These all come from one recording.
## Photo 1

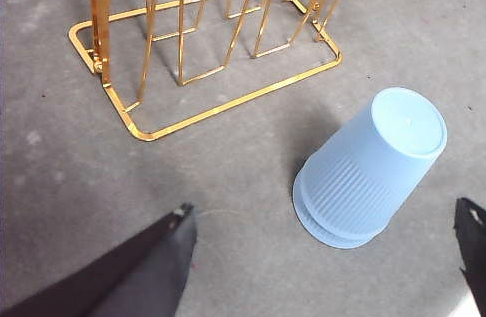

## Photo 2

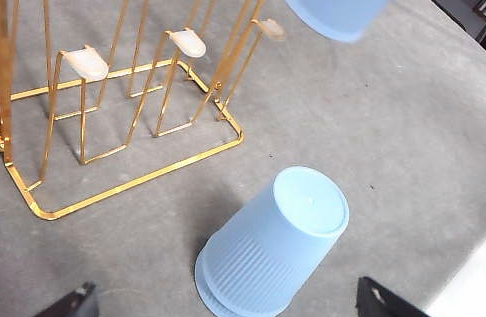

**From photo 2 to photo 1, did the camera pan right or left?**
Left

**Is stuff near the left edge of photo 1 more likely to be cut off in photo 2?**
Yes

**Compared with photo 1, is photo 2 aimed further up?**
Yes

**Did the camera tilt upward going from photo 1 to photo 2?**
Yes

